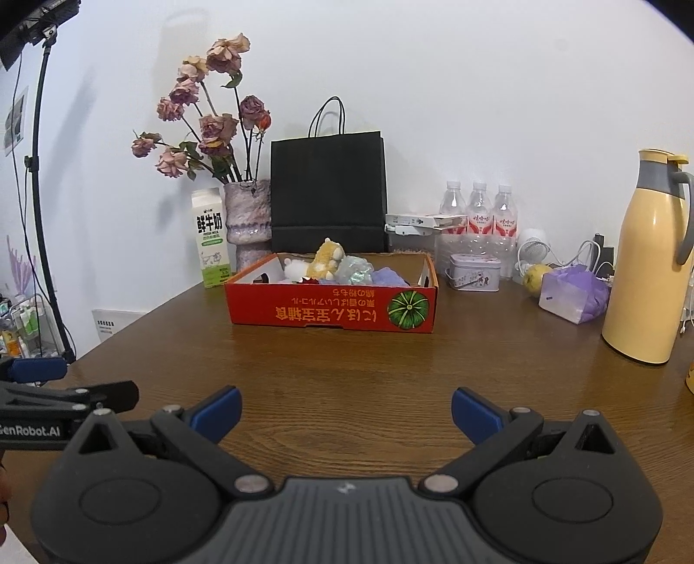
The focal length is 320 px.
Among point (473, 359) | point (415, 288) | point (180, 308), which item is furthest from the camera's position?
point (180, 308)

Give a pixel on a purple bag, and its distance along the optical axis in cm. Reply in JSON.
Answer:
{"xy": [574, 299], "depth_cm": 45.2}

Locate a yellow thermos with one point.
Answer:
(646, 260)

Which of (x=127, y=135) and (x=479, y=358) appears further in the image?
(x=127, y=135)

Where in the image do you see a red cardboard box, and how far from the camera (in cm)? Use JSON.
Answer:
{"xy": [329, 310], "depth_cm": 46.4}

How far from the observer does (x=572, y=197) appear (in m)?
0.615

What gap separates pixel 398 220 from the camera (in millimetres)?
649

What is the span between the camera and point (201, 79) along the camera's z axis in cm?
51.1

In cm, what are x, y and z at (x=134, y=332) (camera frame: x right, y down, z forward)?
(-38.4, 3.4, 48.8)

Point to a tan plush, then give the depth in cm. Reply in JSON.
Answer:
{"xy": [326, 260], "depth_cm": 61.0}

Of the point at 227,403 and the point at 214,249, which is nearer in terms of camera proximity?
the point at 227,403

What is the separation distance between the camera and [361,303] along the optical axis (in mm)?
452

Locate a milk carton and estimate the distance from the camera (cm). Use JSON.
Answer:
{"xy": [210, 238], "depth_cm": 67.8}

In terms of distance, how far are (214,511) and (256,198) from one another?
708mm

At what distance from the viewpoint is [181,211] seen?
0.834 m

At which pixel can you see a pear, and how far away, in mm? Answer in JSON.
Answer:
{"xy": [535, 280], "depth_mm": 549}

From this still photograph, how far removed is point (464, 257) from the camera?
2.102 ft

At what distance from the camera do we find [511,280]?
68.7 cm

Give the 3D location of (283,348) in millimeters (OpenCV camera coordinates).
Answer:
(-86, 47, 428)

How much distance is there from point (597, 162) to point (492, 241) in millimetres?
383

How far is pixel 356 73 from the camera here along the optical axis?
0.615 meters

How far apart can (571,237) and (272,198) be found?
73.0cm

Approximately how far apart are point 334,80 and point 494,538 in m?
0.843
